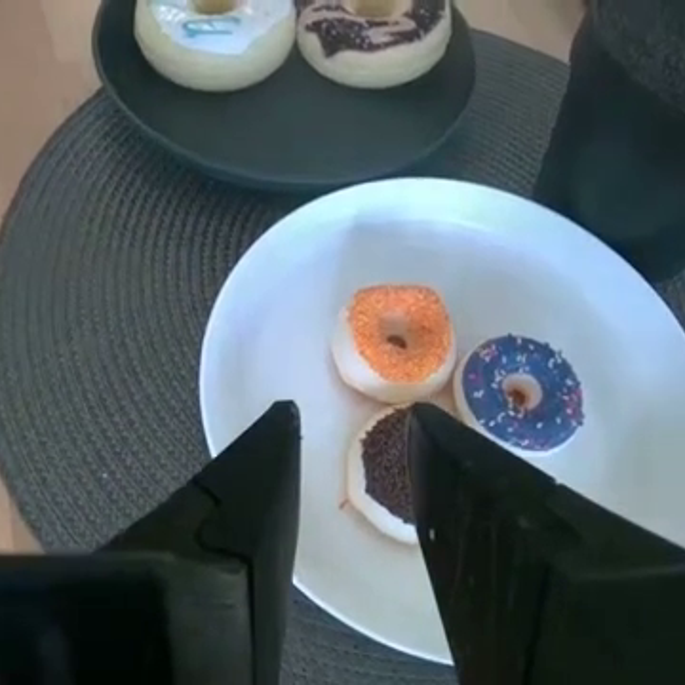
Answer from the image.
The distance separating the cream-white donut at (214,35) from the fingertips is 9.9 inches.
From the hand's current position, the white plate at (636,497) is to the right.
The side of the gripper that the black plate at (284,132) is on is the left.
